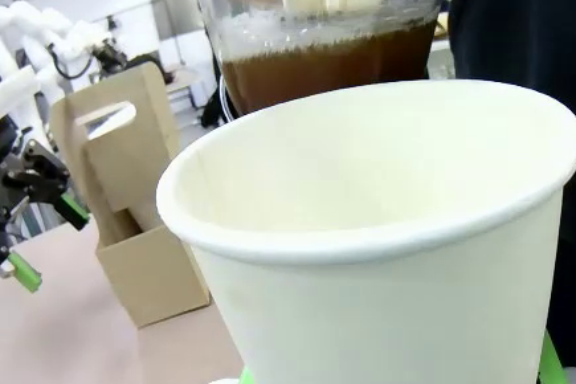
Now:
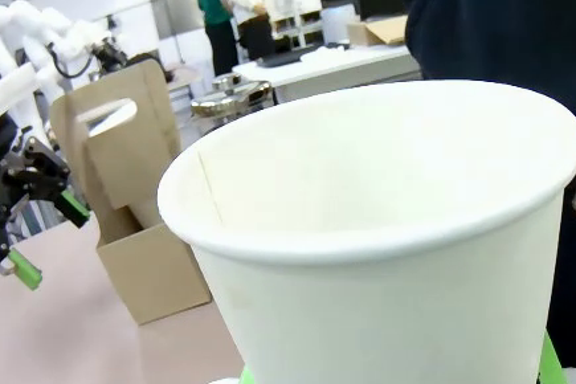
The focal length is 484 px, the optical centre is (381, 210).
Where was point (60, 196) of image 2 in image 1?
[60, 199]
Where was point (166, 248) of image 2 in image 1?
[165, 250]
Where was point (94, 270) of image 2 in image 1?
[94, 273]
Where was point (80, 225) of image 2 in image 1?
[79, 228]
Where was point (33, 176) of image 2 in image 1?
[33, 179]
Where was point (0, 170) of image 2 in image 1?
[0, 172]
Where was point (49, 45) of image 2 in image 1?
[49, 46]
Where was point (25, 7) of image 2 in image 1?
[26, 7]
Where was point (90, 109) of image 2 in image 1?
[90, 112]
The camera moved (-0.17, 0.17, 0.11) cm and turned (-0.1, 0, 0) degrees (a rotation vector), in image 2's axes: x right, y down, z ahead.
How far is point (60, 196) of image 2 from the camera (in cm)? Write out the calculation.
Match in image 1: (60, 199)
Lens distortion: too large to triangulate
Estimated depth ~ 40.0 cm
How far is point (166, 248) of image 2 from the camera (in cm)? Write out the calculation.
Match in image 1: (165, 250)
Lens distortion: too large to triangulate
Estimated depth ~ 40.5 cm
